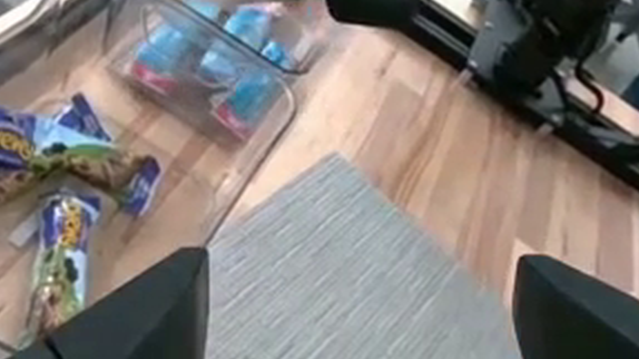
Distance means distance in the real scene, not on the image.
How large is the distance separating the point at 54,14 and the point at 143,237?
0.631 ft

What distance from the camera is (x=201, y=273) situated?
100mm

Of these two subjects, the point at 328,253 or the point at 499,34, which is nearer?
the point at 328,253

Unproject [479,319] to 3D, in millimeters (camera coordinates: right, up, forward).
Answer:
(127, -111, 576)

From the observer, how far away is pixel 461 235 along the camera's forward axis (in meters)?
0.634

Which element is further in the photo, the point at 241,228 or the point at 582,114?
the point at 582,114

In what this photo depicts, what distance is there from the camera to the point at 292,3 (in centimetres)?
74.6

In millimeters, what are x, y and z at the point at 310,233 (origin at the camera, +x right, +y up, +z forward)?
(-7, -41, 552)

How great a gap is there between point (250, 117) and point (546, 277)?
45.8cm

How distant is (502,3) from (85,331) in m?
0.931

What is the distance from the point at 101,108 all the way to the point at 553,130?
51.9 centimetres

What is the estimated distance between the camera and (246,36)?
674mm

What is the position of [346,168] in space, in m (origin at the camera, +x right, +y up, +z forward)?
(0.022, 0.010, 0.621)

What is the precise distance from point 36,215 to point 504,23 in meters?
0.640

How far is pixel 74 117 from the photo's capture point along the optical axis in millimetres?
477

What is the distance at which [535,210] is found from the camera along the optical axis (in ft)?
2.335

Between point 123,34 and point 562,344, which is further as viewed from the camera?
point 123,34

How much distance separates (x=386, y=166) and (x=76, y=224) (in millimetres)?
303

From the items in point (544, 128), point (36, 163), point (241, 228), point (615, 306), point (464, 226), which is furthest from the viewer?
point (544, 128)

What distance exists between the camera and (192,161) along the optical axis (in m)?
0.542

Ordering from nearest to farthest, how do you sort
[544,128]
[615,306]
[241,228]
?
[615,306]
[241,228]
[544,128]

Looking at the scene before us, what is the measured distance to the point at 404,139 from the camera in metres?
0.687

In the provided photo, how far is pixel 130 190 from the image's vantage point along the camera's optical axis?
47.3 centimetres
